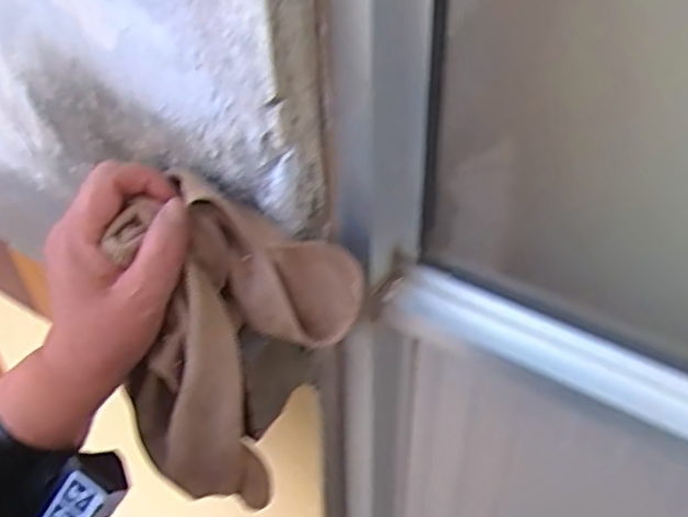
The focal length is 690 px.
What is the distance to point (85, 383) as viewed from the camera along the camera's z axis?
1.222 ft

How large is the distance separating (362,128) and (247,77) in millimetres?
67

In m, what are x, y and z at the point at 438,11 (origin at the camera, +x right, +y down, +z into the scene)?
(0.043, -0.112, 0.312)

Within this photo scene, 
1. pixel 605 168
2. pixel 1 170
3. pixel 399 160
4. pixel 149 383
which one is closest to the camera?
pixel 399 160

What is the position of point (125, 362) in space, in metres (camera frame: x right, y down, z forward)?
(-0.118, 0.056, 0.374)

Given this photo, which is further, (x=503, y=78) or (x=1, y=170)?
(x=503, y=78)

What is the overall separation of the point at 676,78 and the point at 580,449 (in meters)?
0.47

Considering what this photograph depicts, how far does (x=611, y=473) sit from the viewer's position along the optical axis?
16.70 inches

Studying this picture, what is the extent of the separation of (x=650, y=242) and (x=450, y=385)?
0.49 meters

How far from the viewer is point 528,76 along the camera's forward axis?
720mm

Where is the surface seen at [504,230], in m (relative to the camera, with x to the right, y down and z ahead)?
(0.197, -0.034, 0.843)

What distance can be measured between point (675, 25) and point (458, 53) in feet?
0.70

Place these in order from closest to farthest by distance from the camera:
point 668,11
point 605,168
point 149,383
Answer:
point 149,383 → point 668,11 → point 605,168

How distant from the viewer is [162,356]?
0.38 metres

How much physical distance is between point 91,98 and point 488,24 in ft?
1.39

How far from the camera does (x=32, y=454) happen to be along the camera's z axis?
378mm

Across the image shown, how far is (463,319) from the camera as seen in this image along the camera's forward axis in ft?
1.34

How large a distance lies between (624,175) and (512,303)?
478mm

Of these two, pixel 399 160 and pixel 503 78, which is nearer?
pixel 399 160

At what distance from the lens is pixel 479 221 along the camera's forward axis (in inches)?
33.02

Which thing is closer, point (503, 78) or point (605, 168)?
point (503, 78)

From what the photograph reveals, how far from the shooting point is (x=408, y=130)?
0.35 meters

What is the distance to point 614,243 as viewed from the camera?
0.83 meters
